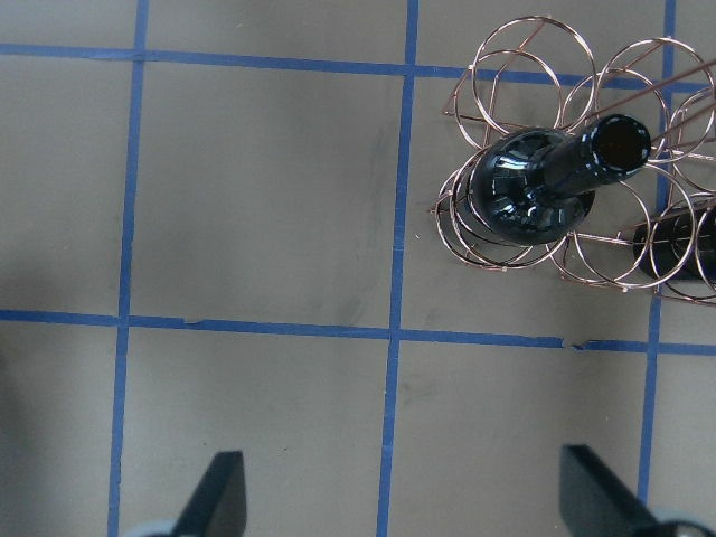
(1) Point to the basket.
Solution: (508, 241)
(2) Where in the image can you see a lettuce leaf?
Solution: The camera can't see the lettuce leaf from here.
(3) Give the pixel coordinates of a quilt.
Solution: There isn't a quilt in this view.
